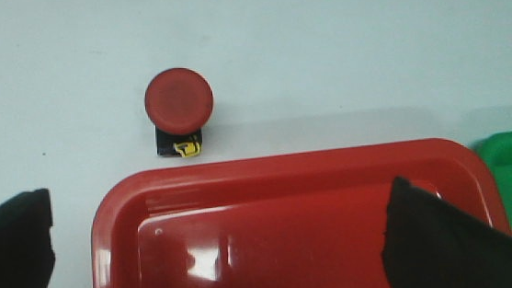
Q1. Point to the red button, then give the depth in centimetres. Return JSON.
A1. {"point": [179, 100], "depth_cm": 25.3}

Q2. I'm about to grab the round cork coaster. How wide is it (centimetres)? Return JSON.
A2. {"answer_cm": null}

